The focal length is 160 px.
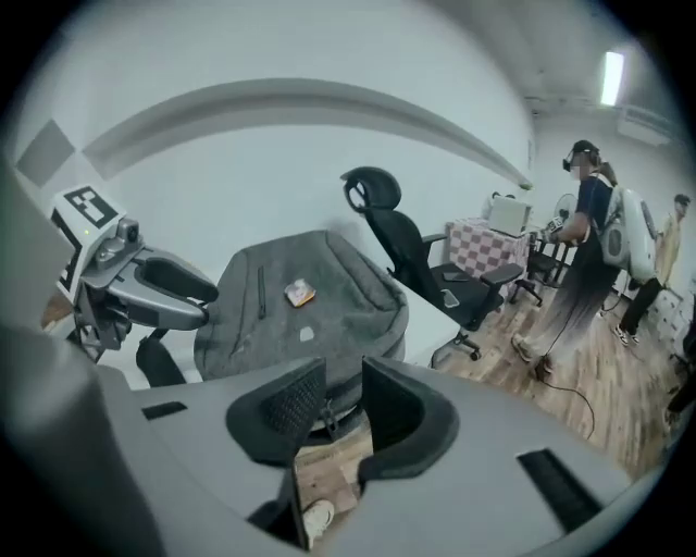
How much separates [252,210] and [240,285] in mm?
528

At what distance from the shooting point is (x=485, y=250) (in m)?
1.047

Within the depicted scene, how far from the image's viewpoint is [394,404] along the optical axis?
0.070 metres

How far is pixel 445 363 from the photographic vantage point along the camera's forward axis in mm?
882

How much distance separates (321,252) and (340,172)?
66.6cm

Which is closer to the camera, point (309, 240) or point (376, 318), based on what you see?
point (376, 318)

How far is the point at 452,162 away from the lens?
1.098 meters

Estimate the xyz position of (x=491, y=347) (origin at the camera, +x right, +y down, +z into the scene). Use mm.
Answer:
(1090, 542, 940)

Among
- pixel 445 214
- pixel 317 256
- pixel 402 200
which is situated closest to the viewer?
pixel 317 256

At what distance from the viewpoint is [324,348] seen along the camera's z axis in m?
0.192

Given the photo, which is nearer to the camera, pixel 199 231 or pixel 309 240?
pixel 309 240

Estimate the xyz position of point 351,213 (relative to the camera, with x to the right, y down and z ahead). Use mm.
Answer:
(33, -361, 924)

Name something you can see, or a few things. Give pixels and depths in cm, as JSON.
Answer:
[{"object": "bag", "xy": [305, 305], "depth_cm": 27.0}, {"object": "black office chair", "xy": [413, 249], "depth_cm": 48.6}]

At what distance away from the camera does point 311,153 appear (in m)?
0.697

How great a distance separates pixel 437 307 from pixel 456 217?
117.5cm

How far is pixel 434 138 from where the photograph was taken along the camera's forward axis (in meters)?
0.935

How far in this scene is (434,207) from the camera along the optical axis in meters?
1.182

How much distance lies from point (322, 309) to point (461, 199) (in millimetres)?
1735
